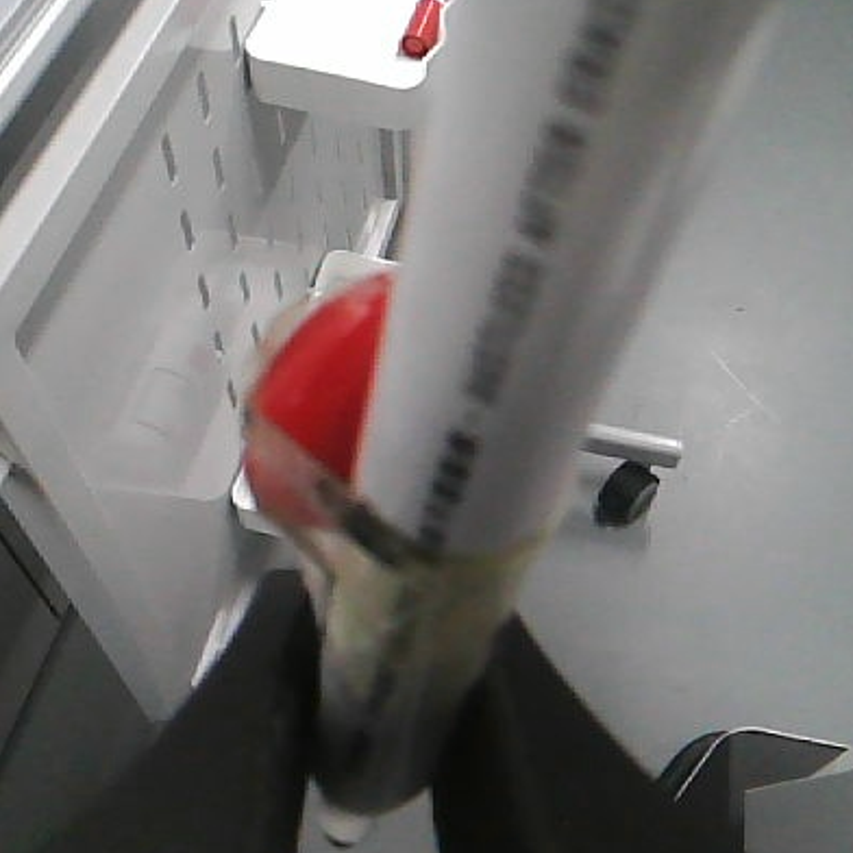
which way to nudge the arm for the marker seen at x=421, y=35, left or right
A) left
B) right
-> B)
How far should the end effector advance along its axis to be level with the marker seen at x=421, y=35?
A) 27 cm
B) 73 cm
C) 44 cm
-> C)
